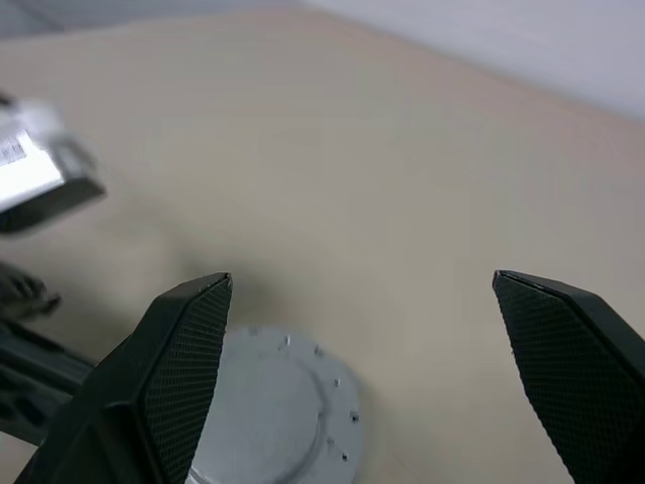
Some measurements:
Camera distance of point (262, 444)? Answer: That's 15.3 cm.
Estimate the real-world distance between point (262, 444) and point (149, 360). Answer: They're about 10.9 cm apart.
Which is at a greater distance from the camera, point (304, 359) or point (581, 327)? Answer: I'd go with point (304, 359).
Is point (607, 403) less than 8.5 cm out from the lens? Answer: yes
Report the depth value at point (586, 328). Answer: Around 6.9 cm.
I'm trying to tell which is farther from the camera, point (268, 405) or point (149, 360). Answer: point (268, 405)
